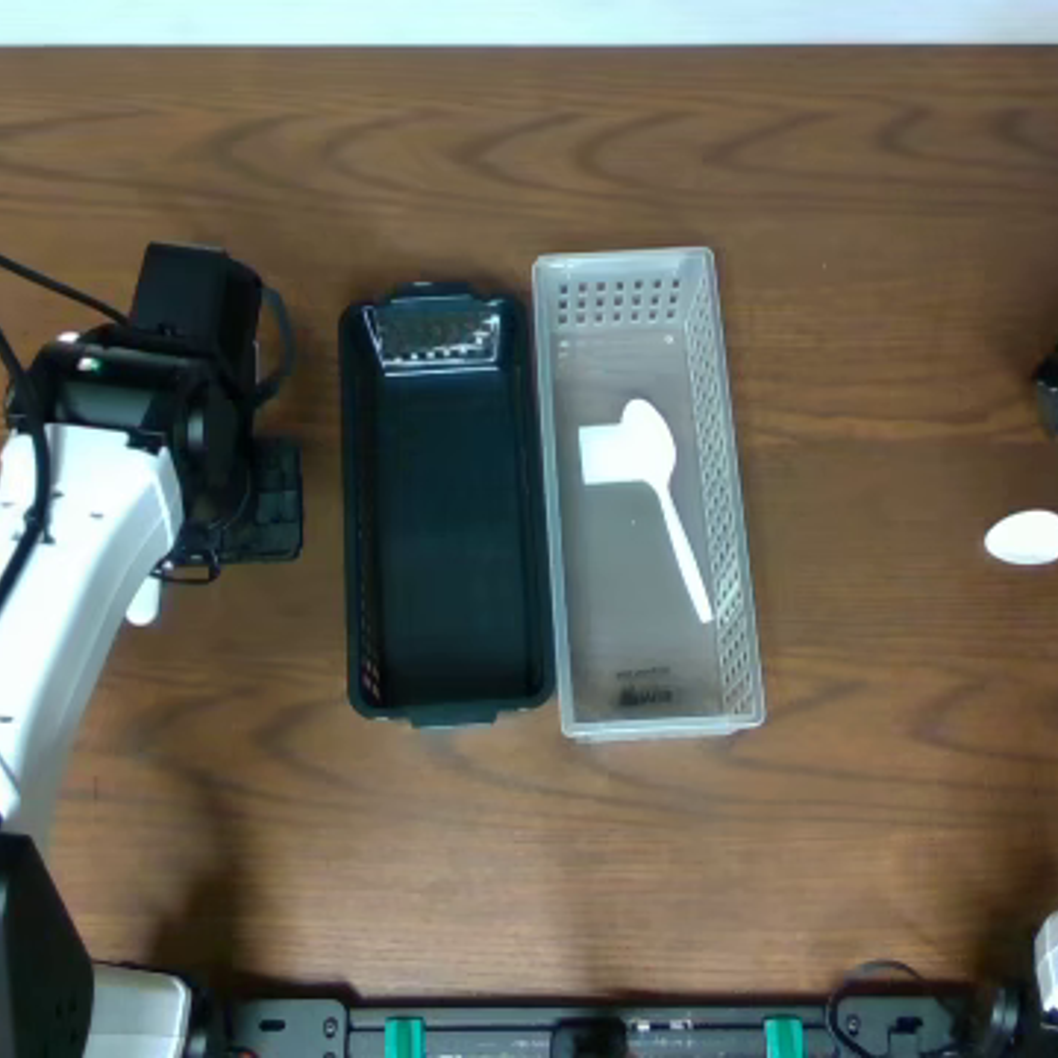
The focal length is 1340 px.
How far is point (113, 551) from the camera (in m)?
0.515
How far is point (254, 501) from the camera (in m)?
0.720
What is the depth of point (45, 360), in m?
0.561
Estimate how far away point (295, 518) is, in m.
0.732
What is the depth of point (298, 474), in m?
0.737
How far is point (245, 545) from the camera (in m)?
0.729
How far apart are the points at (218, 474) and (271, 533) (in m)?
0.136
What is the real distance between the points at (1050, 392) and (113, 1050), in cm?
63.6
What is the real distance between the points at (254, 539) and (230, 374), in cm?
11.4
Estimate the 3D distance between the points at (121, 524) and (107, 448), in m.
0.034
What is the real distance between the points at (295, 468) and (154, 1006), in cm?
28.4
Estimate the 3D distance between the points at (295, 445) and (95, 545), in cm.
24.5
